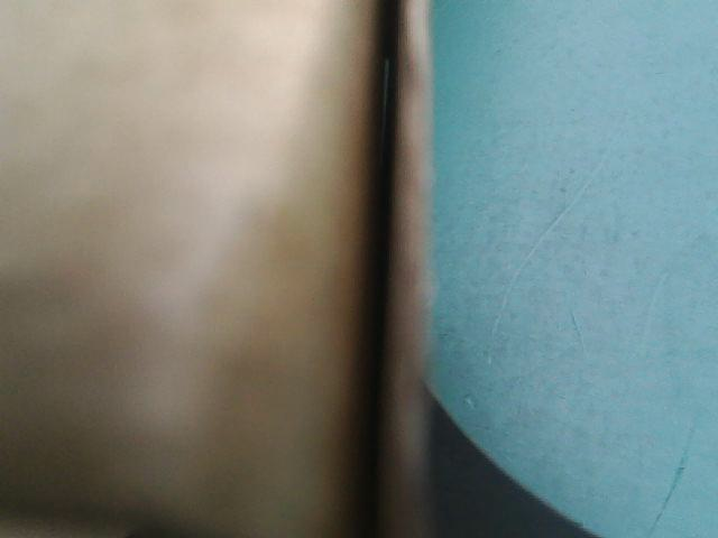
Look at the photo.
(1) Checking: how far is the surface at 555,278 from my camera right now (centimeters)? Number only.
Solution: 21.0
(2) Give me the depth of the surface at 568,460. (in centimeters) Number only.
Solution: 18.5
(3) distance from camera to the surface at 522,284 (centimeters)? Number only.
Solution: 21.2
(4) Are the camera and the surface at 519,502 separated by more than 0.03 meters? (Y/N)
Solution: Y.
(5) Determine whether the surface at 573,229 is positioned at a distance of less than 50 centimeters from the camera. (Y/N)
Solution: Y.
